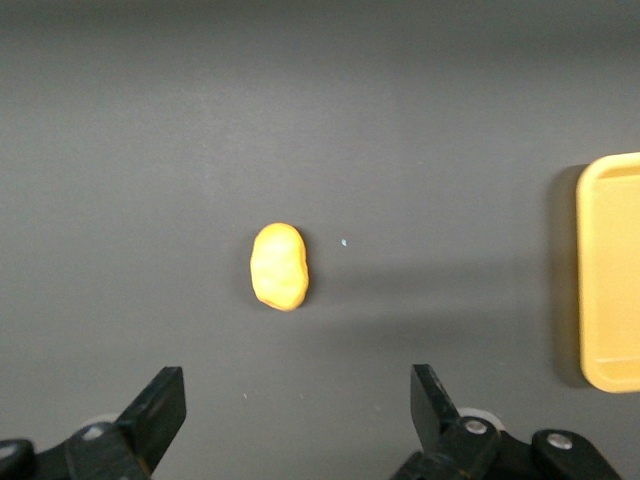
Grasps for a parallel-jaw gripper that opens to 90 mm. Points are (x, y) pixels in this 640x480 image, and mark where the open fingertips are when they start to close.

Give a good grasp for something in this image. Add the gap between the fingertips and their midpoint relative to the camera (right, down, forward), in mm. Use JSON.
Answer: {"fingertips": [[245, 270], [316, 260]], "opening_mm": 78, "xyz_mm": [-46, 24, 427]}

